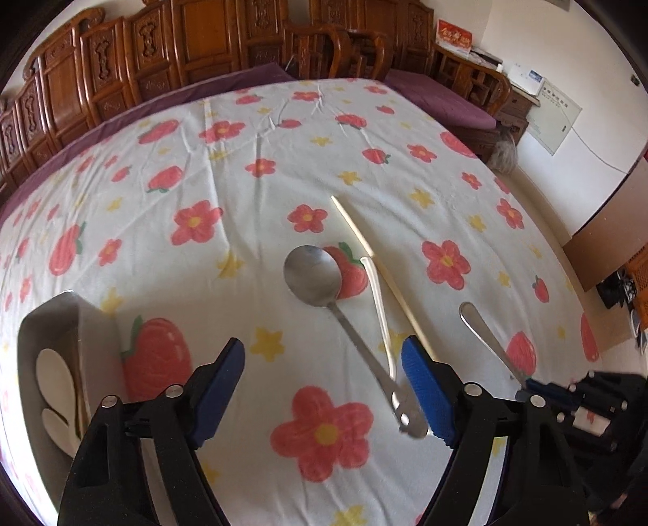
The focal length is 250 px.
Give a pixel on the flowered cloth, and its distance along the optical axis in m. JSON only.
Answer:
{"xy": [243, 161], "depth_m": 0.262}

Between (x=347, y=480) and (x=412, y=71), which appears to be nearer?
(x=347, y=480)

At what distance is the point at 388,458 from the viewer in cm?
13.6

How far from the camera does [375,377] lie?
0.540ft

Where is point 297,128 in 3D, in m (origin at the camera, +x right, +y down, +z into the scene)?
(-0.037, -0.208, 0.306)

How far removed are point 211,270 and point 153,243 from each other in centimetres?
7.7

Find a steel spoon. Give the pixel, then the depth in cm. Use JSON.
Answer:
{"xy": [340, 319], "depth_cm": 18.4}

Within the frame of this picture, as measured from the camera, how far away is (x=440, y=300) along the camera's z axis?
0.649 ft

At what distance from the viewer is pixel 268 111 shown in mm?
330

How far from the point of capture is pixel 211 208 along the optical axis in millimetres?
224

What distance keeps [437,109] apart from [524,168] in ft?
3.56

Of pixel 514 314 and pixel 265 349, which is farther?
pixel 514 314

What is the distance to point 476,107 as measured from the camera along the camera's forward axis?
29.16 inches

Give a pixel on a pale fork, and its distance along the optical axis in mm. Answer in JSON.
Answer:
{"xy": [378, 311], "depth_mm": 189}

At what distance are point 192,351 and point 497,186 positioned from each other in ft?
1.43

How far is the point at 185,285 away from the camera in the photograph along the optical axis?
0.18 metres

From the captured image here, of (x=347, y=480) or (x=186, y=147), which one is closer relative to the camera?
(x=347, y=480)

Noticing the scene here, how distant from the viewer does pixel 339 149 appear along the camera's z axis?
0.29 m

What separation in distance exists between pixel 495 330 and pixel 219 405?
0.23m

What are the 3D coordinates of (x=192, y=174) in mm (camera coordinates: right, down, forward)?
(-154, -119, 248)
